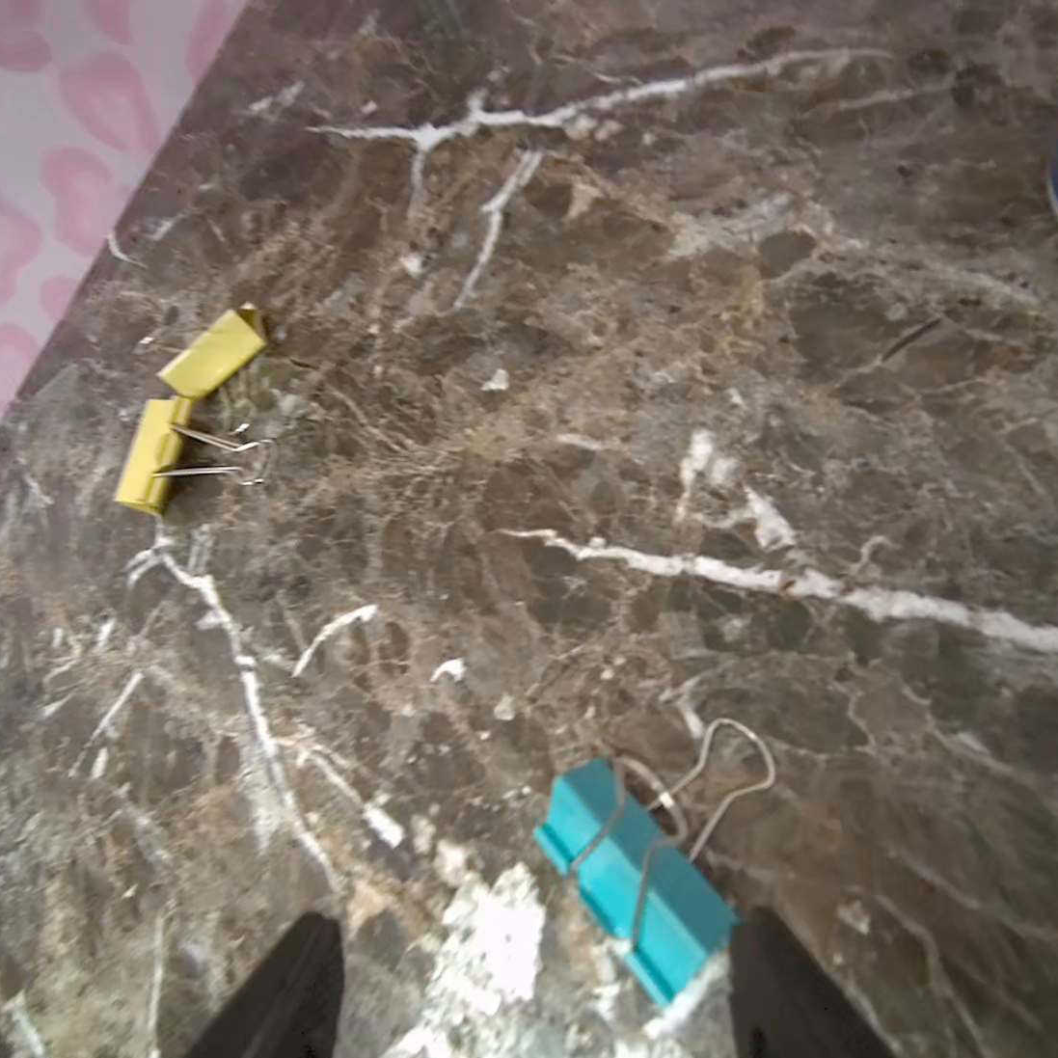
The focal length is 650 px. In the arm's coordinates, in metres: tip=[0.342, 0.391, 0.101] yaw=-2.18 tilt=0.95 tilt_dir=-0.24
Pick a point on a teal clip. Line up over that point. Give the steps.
Teal clip: at (650, 898)
Spot straight below the gripper: (662, 923)
Error right in the picture ≈ -0.003 m
Error up in the picture ≈ 0.004 m
Picture right, in the arm's axes = (cos(yaw), sin(yaw)) = (cos(-2.18), sin(-2.18)) = (-0.572, -0.820)
Picture up, in the arm's axes = (-sin(yaw), cos(yaw)) = (0.820, -0.572)
Move = error right × picture right + error up × picture up = -0.003 × (-0.572, -0.820) + 0.004 × (0.820, -0.572) = (0.005, 0.000) m
New position = tip + move = (0.342, 0.391) + (0.005, 0.000) = (0.347, 0.391) m
Length of the move = √(0.005² + 0.000²) = 0.005 m
Lined up already (within 0.02 m)? 0.005 < 0.02, so yes
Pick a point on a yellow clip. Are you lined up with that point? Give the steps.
Yellow clip: at (232, 339)
Spot straight below the gripper: (662, 923)
Error right in the picture ≈ -0.189 m
Error up in the picture ≈ 0.229 m
Picture right, in the arm's axes = (cos(yaw), sin(yaw)) = (cos(-2.18), sin(-2.18)) = (-0.572, -0.820)
Picture up, in the arm's axes = (-sin(yaw), cos(yaw)) = (0.820, -0.572)
Move = error right × picture right + error up × picture up = -0.189 × (-0.572, -0.820) + 0.229 × (0.820, -0.572) = (0.296, 0.024) m
New position = tip + move = (0.342, 0.391) + (0.296, 0.024) = (0.638, 0.415) m
Length of the move = √(0.296² + 0.024²) = 0.297 m
Lined up (within 0.02 m)? 0.297 ≥ 0.02, so no
